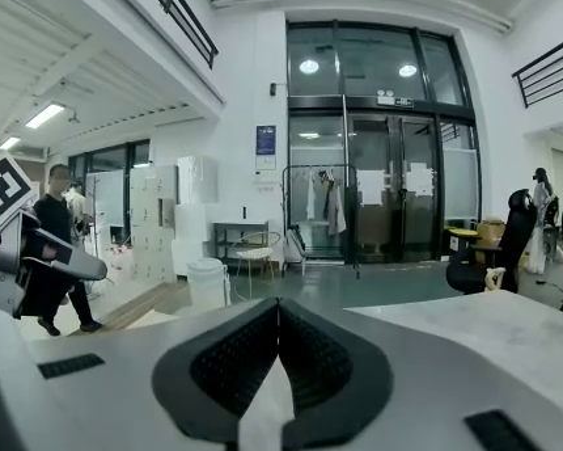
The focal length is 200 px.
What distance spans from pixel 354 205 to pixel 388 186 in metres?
0.615

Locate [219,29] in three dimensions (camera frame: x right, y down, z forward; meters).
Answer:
(-1.120, -3.452, 2.467)

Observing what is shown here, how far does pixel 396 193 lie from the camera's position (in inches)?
108.79

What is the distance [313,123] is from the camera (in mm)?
2797

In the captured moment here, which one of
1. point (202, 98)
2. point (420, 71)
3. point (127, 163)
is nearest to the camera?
point (202, 98)

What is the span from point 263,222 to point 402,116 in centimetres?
274.0

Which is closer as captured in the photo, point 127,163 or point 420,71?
point 420,71

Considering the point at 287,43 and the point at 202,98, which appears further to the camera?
the point at 287,43

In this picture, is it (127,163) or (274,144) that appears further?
(127,163)

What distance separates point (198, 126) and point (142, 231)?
1.826 metres

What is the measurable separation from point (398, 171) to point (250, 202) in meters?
2.296

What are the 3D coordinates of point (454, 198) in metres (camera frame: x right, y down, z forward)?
(2.895, -0.382, 2.673)

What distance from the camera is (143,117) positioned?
2.793m

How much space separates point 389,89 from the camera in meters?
2.610

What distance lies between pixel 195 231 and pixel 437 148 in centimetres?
385.5

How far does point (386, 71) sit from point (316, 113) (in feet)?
5.093

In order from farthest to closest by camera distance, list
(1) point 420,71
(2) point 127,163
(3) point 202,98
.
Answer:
(2) point 127,163 → (1) point 420,71 → (3) point 202,98

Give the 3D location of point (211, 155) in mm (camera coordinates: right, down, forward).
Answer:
(-1060, -1043, 2769)

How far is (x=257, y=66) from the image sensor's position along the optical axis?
8.274ft

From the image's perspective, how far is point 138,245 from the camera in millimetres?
2635

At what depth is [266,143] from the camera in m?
2.654

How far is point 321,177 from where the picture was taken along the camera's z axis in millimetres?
2559

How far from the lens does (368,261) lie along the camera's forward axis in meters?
2.936
